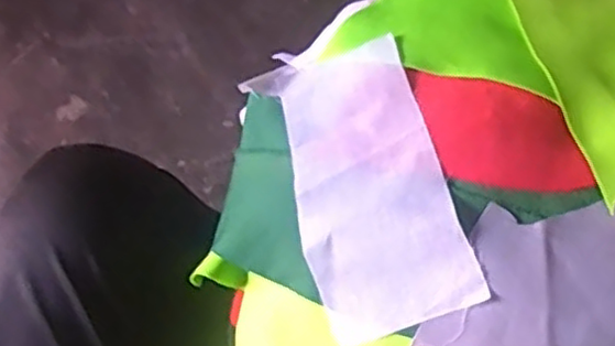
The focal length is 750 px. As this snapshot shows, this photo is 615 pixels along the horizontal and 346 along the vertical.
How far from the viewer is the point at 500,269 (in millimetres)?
344

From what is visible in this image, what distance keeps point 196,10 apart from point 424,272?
2.390 ft

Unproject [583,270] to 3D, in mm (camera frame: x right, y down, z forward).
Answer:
(127, 45, 335)

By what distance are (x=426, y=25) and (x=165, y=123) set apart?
61.0 cm

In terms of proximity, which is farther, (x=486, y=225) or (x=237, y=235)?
(x=237, y=235)

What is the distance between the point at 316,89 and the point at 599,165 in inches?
6.30

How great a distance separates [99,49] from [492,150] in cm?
77.7

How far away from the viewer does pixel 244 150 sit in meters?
0.456

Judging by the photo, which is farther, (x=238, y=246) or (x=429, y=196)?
(x=238, y=246)

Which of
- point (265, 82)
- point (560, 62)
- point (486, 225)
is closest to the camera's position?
point (486, 225)

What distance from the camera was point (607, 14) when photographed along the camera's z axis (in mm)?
411

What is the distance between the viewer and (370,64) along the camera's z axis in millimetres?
416

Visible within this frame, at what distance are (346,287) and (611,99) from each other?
0.549 feet

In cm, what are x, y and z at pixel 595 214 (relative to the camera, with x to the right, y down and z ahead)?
(13.7, 2.0, 34.7)

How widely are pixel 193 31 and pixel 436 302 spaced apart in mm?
708

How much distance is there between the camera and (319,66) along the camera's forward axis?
433 mm

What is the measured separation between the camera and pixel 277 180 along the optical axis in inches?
16.65

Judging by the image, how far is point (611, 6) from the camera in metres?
0.415

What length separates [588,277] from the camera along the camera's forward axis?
1.096 ft

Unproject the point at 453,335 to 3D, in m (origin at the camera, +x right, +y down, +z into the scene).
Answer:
(0.068, 0.076, 0.344)

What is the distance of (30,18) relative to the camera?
106.4 cm

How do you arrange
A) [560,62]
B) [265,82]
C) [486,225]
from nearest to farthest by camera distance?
[486,225] < [560,62] < [265,82]

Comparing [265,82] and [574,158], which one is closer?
[574,158]
